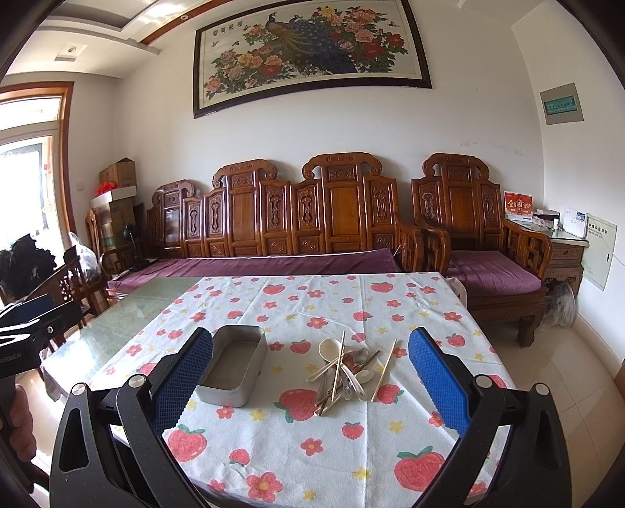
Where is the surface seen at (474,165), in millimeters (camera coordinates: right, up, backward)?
(1113, 674, -1267)

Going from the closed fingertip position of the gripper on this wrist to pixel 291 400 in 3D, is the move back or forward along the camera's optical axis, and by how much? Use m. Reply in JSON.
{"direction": "forward", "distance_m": 0.270}

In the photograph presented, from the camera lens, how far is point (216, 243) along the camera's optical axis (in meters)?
1.707

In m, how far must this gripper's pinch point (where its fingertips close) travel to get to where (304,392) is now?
0.356

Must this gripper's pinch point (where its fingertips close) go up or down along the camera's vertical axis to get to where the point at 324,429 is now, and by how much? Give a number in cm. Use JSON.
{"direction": "down", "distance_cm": 23.9}

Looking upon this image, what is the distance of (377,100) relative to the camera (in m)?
1.300

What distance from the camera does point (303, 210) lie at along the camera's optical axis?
1.560 meters

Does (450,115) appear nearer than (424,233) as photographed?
No

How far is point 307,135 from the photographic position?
1470mm

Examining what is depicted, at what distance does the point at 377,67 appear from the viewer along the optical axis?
1189mm

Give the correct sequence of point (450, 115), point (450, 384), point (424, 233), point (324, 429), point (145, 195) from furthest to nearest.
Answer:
point (145, 195)
point (450, 115)
point (424, 233)
point (324, 429)
point (450, 384)

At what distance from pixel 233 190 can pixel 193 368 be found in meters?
1.731

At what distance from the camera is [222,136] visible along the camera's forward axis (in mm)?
1558

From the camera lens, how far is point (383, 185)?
143.8cm

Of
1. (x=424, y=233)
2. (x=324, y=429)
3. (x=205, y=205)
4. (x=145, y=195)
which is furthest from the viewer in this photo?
(x=145, y=195)

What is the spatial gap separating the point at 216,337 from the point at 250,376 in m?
0.161

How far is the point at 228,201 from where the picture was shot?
165.5 centimetres

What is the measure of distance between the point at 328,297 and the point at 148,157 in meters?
2.134

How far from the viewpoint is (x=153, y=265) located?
1.643m

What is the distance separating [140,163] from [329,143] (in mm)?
1786

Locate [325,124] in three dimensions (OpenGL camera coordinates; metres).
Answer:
(0.097, 0.939, -1.424)

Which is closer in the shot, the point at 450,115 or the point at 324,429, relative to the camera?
the point at 324,429

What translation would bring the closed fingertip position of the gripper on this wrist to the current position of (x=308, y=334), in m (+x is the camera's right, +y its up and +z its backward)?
(-0.009, -0.143, -0.468)

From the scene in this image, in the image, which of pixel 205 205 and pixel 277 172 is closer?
pixel 277 172

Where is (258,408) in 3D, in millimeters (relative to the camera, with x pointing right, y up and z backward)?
(-97, -268, -382)

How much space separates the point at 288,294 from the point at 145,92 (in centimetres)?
247.5

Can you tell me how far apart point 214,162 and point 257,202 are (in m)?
0.512
